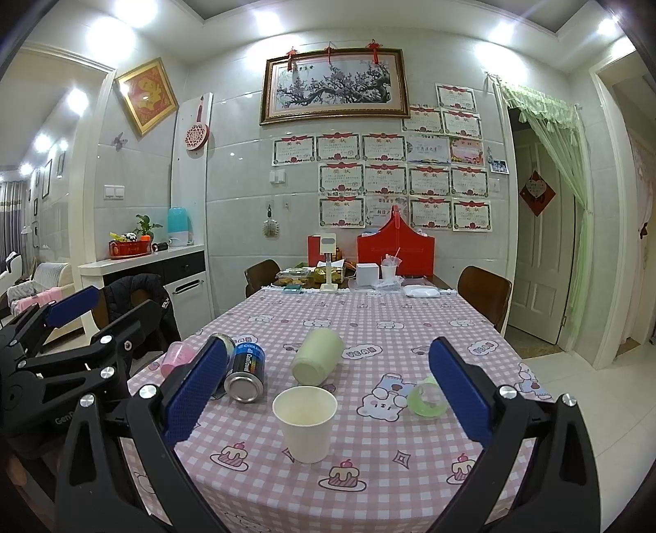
Prompt: Does the camera see point (282, 74) from a shorter distance than point (372, 438)?
Response: No

Prompt: Estimate the camera's range to point (170, 261). Use centimetres.
Response: Looks like 133.0 cm.

Prompt: How far off is point (301, 90) from whoever took this picture? Use centimetres.
Response: 138.5 cm.

Prompt: Of point (371, 397) and point (390, 265), which has the smaller depth?
Response: Closer: point (371, 397)

Prompt: How far is point (116, 309) from where the picture was taken? Use centimetres.
Response: 79.6 cm or so.

Prompt: Can you measure point (371, 397) to point (390, 265)? Use centimetres.
Response: ~79.5 cm

Prompt: Estimate how far point (116, 309) lies from point (301, 90) in the physical scene. Use centimetres.
Response: Roughly 165.4 cm.

